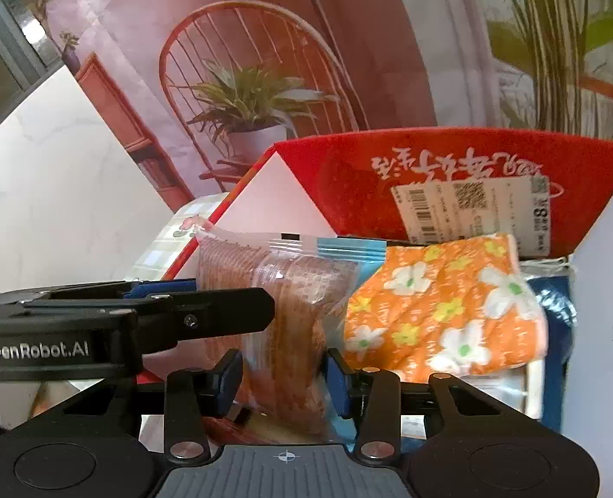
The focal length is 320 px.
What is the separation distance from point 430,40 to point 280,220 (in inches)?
11.82

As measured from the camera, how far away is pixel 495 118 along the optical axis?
35.5 centimetres

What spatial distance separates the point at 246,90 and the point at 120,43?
345 millimetres

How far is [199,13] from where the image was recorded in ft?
1.368

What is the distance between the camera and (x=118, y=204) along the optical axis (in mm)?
1013

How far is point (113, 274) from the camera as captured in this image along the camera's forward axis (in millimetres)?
1079

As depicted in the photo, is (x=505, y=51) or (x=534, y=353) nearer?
(x=534, y=353)

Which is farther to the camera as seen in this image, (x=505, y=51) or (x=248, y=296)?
(x=505, y=51)

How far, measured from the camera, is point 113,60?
568 millimetres

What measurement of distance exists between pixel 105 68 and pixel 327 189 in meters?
0.711

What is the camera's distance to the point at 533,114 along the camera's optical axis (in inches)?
12.43

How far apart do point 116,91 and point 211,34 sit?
1.276 ft

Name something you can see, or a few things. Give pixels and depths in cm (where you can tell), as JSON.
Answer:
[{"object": "packet", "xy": [294, 287]}, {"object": "orange flowered oven mitt", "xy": [441, 305], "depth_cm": 19.5}, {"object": "blue package", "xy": [558, 305], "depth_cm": 18.1}, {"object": "white label", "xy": [471, 210], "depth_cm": 23.7}, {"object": "box", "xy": [341, 166], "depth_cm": 27.4}]

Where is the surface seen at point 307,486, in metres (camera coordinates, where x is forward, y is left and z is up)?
(0.045, -0.001, -0.040)

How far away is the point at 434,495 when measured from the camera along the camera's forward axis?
0.130 feet

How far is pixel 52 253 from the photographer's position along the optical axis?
89.5 centimetres

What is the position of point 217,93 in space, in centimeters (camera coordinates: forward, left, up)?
(55.3, 16.3, 30.0)

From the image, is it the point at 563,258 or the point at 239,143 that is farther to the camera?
the point at 239,143
